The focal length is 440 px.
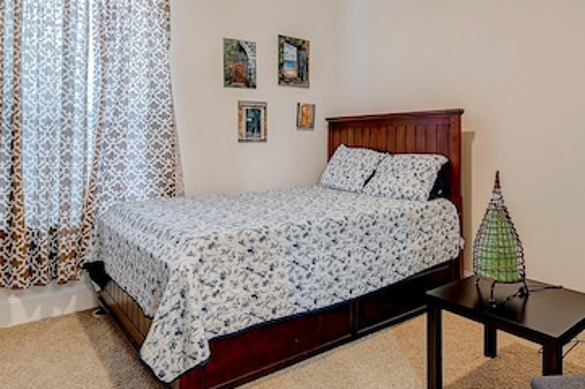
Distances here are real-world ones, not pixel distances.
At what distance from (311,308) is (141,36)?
2169 millimetres

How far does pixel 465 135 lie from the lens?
3042 mm

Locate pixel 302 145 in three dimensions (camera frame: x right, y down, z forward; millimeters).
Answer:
(100, -472, 3974)

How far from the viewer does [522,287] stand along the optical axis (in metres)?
1.93

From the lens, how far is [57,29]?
271 cm

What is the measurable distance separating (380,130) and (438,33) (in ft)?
2.92

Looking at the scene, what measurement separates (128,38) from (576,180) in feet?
9.83

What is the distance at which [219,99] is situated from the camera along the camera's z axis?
3.44m

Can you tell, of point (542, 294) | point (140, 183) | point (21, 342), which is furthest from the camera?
point (140, 183)

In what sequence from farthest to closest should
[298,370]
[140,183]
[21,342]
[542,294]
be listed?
[140,183] → [21,342] → [298,370] → [542,294]

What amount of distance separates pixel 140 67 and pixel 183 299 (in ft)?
6.18

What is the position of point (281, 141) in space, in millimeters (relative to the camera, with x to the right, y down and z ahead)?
(-89, -483, 3831)

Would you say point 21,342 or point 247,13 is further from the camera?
point 247,13

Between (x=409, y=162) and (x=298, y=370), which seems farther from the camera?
(x=409, y=162)

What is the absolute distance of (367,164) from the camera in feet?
10.9

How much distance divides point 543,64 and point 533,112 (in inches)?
12.0

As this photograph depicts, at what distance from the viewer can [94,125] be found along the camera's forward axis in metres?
2.89

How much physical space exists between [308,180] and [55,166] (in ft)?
6.71

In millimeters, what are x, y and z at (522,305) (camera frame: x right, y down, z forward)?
(937, 439, 1779)

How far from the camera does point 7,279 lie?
275cm

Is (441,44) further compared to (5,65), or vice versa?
(441,44)

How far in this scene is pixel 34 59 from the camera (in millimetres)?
2664

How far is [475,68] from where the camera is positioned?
293 cm
